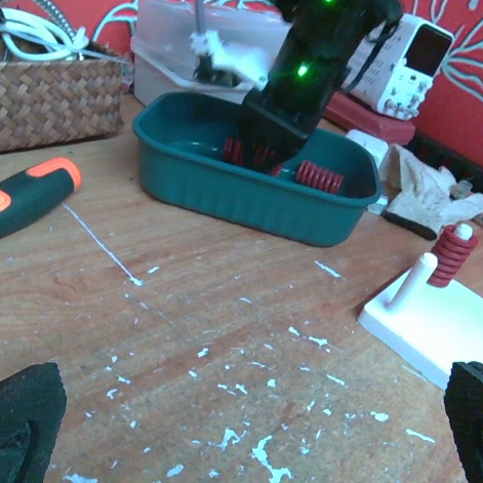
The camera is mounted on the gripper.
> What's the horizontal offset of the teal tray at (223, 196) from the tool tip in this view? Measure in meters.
left: 0.029 m
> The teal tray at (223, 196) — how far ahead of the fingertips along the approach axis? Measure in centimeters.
about 27.5 cm
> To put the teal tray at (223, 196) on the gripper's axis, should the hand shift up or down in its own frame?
down
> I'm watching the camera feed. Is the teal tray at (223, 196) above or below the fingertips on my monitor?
above
